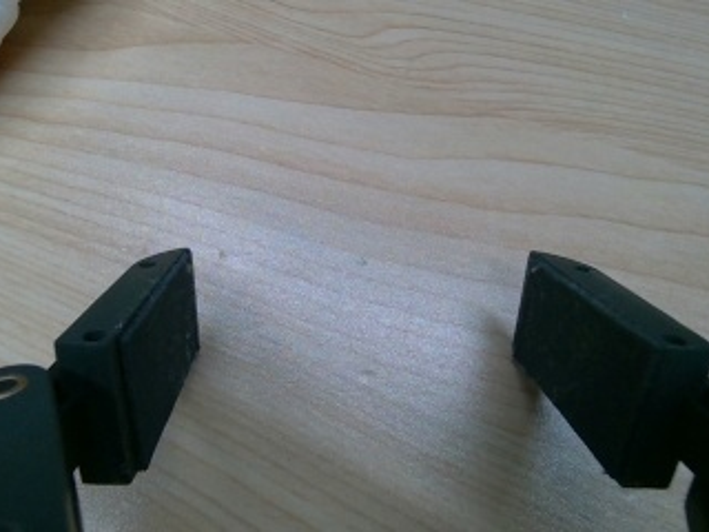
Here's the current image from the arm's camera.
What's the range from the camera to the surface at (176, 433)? 9.3 cm
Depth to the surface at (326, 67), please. 14.4 cm
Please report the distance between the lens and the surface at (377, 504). 9.0 cm
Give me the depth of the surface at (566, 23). 16.0 cm
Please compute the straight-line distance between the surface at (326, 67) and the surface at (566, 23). 8.0 cm
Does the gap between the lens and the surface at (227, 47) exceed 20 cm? no
